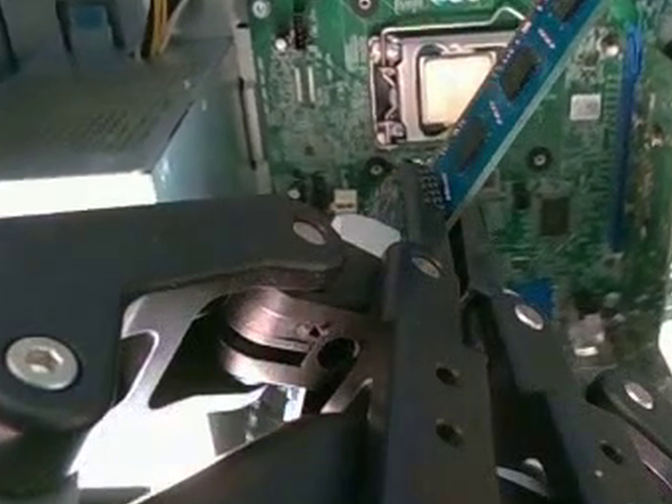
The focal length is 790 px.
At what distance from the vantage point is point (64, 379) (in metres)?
0.07

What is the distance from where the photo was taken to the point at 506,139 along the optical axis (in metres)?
0.15

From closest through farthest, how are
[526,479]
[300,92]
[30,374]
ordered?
[30,374] < [526,479] < [300,92]

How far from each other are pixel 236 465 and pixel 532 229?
0.32 metres

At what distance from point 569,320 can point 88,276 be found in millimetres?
328

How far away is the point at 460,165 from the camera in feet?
0.54

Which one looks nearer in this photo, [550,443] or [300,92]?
[550,443]

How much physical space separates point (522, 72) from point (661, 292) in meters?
0.18

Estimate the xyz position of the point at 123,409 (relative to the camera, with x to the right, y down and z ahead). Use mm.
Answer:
(-25, 19, 94)

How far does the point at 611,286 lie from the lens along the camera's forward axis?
38.8 cm

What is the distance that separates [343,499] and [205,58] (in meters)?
0.26

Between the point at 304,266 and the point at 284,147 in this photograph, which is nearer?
the point at 304,266

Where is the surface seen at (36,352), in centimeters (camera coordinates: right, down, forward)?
(-2.9, 1.0, 7.7)

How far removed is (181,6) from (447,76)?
0.11 meters

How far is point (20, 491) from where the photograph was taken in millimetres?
75

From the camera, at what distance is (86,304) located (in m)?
0.09

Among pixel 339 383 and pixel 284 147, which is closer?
pixel 339 383

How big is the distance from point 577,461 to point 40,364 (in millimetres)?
60

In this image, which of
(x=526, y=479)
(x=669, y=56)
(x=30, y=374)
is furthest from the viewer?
(x=669, y=56)

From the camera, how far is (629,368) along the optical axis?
35.6 centimetres

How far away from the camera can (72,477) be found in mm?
79

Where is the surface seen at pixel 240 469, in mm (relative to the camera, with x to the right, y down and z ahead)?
(-10, 22, 80)

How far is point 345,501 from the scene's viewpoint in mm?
80
